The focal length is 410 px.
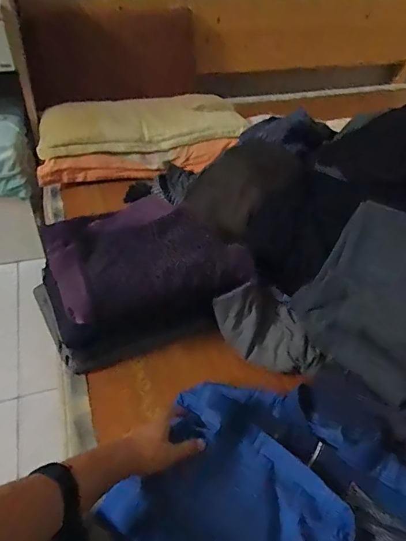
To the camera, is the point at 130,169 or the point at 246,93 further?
the point at 246,93

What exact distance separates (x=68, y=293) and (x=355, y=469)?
22.14 inches

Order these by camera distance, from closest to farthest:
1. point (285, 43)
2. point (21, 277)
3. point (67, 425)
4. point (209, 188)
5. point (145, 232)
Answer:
1. point (67, 425)
2. point (145, 232)
3. point (209, 188)
4. point (21, 277)
5. point (285, 43)

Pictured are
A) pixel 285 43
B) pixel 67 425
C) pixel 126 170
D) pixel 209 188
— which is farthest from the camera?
pixel 285 43

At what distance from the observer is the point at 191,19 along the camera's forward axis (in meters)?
1.64

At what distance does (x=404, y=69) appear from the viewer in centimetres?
210.4

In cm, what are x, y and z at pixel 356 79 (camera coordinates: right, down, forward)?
(78.9, -97.8, 211.3)

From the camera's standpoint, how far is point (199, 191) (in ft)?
3.58

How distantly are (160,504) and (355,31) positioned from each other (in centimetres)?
213.3

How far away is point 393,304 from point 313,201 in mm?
340

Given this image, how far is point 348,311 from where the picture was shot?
753 mm

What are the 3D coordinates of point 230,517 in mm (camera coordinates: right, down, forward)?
(41, 362, 603)

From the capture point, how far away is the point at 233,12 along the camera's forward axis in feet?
5.56

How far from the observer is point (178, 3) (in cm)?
159.0

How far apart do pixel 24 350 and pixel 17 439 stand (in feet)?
0.99

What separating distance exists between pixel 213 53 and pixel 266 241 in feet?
3.90

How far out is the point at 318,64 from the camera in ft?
6.58

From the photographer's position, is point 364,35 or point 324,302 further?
point 364,35

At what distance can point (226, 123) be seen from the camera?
1.44 m

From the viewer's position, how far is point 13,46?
1284 mm

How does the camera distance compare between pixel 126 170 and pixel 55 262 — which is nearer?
pixel 55 262

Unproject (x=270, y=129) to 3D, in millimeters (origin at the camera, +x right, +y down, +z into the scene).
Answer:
(195, -409, 1194)

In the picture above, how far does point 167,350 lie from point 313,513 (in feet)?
1.29
